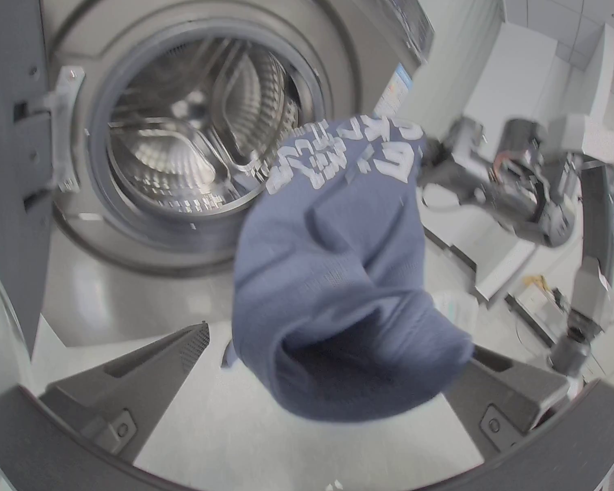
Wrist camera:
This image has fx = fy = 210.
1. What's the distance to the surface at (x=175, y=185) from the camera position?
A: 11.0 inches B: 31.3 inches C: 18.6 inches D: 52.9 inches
C
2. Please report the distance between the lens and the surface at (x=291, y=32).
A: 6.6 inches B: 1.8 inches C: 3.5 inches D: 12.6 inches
A
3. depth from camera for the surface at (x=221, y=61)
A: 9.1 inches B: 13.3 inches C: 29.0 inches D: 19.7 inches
B
